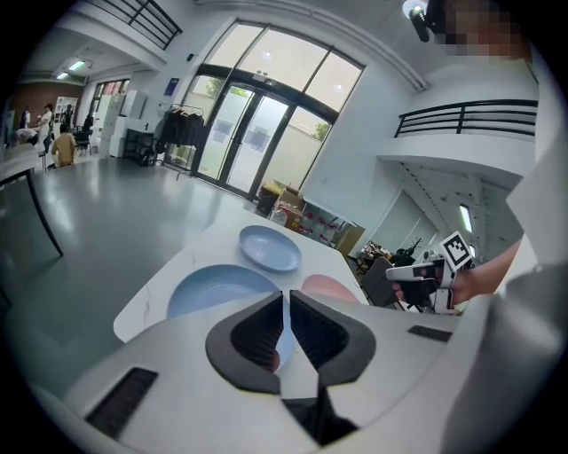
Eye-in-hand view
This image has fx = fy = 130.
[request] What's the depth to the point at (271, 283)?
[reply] The camera is 33.1 centimetres from the point at (271, 283).
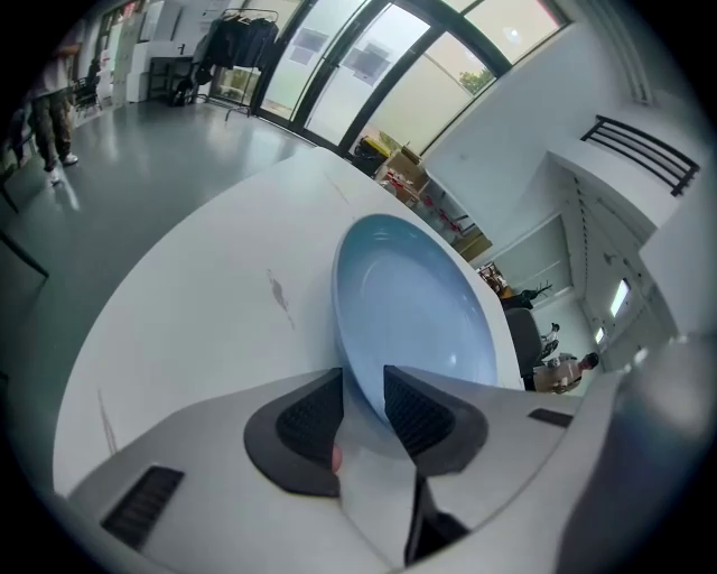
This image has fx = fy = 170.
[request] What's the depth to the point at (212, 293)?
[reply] The camera is 8.4 centimetres from the point at (212, 293).
